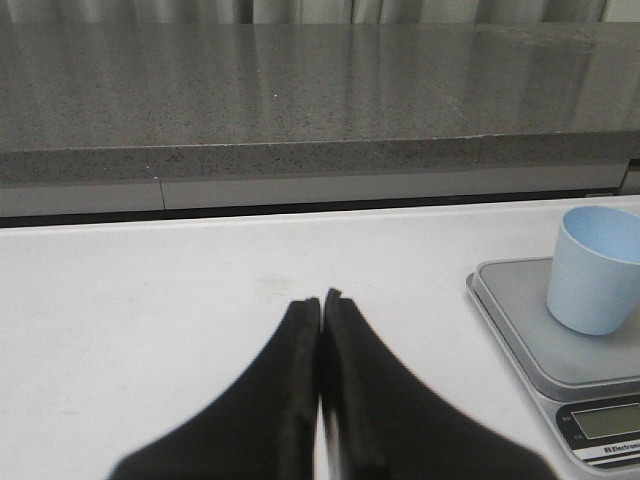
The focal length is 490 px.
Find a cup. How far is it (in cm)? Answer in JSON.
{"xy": [594, 280], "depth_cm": 35.4}
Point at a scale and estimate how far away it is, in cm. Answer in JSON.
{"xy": [581, 379], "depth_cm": 35.5}
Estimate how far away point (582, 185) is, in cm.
64.8
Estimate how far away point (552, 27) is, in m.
1.08
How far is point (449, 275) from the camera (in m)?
0.51
